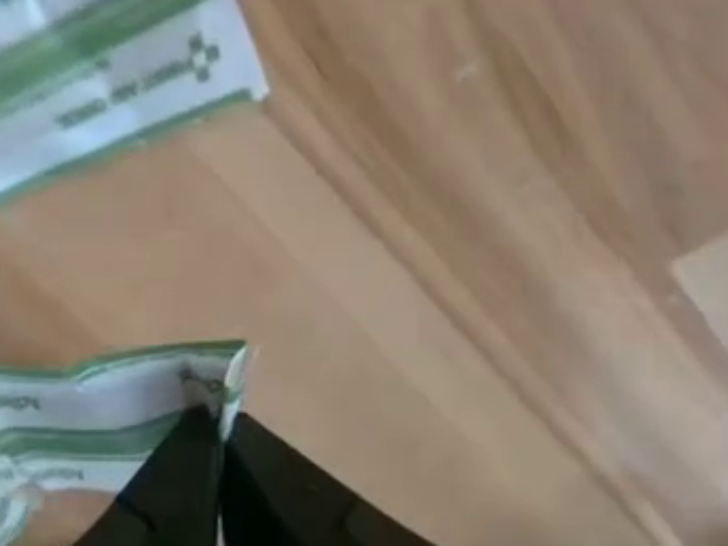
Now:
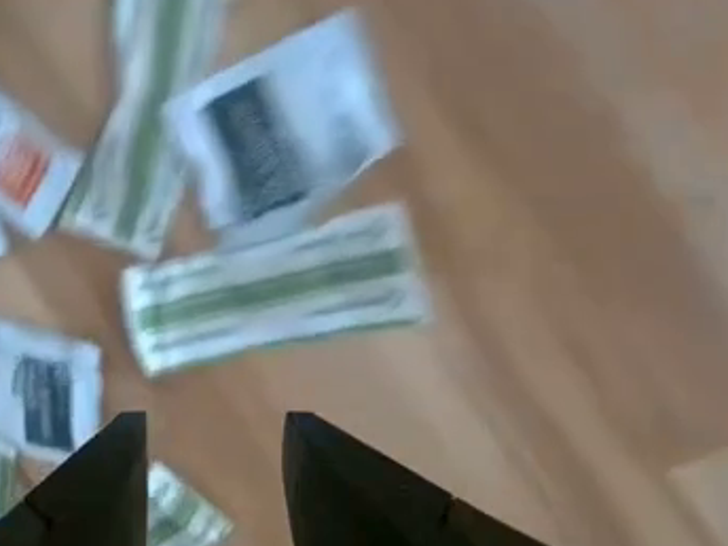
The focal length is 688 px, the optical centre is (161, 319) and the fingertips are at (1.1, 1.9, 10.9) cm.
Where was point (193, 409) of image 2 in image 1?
out of view
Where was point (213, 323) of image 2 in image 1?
out of view
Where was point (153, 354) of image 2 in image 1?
out of view
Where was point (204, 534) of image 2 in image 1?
[1, 515]
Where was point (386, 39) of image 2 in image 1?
out of view
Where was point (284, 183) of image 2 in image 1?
out of view
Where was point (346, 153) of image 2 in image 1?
out of view
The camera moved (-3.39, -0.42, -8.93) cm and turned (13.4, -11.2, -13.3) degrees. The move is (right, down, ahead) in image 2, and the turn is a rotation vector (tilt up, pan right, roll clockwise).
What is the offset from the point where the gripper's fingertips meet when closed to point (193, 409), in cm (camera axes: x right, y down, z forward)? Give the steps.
In image 1: out of view, so can't triangulate
Depth ≈ 22.5 cm
Right of the camera = (x − centre x) × depth ÷ focal length = (193 − 161) × 22.5 ÷ 688 = 1.0 cm
Down from the camera = (y − centre y) × depth ÷ focal length = (409 − 319) × 22.5 ÷ 688 = 2.9 cm
From the fingertips = (right, down, depth) − fingertips = (1.0, 2.9, 22.5) − (1.1, 1.9, 10.9) = (-0.1, 1.0, 11.6) cm
Between the fingers? no
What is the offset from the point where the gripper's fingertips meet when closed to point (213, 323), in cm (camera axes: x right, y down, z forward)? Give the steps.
In image 1: out of view, so can't triangulate
Depth ≈ 21.4 cm
Right of the camera = (x − centre x) × depth ÷ focal length = (213 − 161) × 21.4 ÷ 688 = 1.6 cm
Down from the camera = (y − centre y) × depth ÷ focal length = (323 − 319) × 21.4 ÷ 688 = 0.1 cm
From the fingertips = (right, down, depth) − fingertips = (1.6, 0.1, 21.4) − (1.1, 1.9, 10.9) = (0.5, -1.8, 10.5) cm
Between the fingers? no
